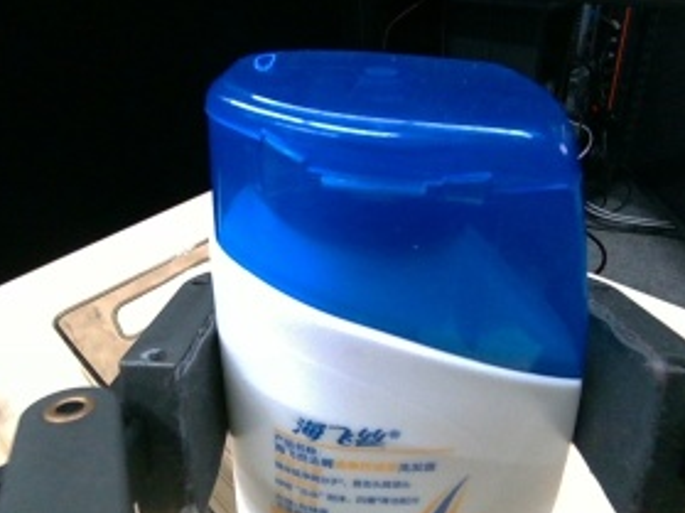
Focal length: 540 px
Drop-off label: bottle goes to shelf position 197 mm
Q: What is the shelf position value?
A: 197 mm
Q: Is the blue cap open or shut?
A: The blue cap is shut.
Q: Compute the norm of the vector from the point at (99,430) to the point at (259,357). Measure in cm. Round it. Tell me briefly.
A: Straight line: 2 cm.
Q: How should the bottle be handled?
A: Hold it by its sides with a gentle but firm grip and keep it upright.
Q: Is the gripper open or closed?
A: The gripper is partly open, with its jaws on either side of the bottle.
Q: From the camera's point of view, is the bottle seen at (398,327) or the point at (155,310) farther away? Tell me briefly.
A: It would be the point at (155,310).
Q: How far does the bottle seen at (398,327) sit from the point at (322,276) in cm? Round it. Tell me briefly.
A: That's roughly 1 cm.
Q: Give me the range from the camera to the point at (394,401). Measure in cm. Round it. Tell me briefly.
A: Close to 7 cm.
